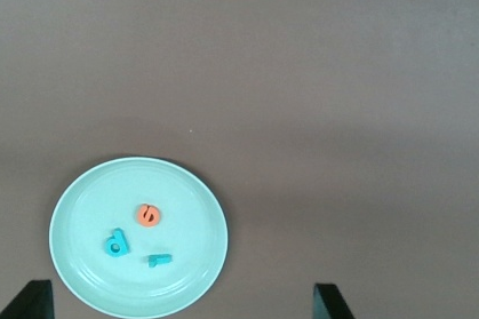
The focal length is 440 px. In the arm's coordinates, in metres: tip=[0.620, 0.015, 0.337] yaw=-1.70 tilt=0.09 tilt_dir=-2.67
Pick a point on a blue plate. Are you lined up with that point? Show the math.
Blue plate: at (130, 270)
Where the gripper would land: (188, 128)
Gap right in the image ~ -0.073 m
Gap up in the image ~ -0.170 m
Image right, in the arm's axes = (cos(yaw), sin(yaw)) = (cos(-1.70), sin(-1.70)) = (-0.129, -0.992)
Image up, in the arm's axes = (-sin(yaw), cos(yaw)) = (0.992, -0.129)
Move = gap right * image right + gap up * image up = -0.073 * (-0.129, -0.992) + (-0.170) * (0.992, -0.129) = (-0.159, 0.094) m
Goal = tip + move = (0.620, 0.015) + (-0.159, 0.094) = (0.461, 0.109) m
Length of the move = sqrt((-0.159)**2 + 0.094**2) = 0.185 m
Lined up (within 0.02 m)? 0.185 >= 0.02, so no
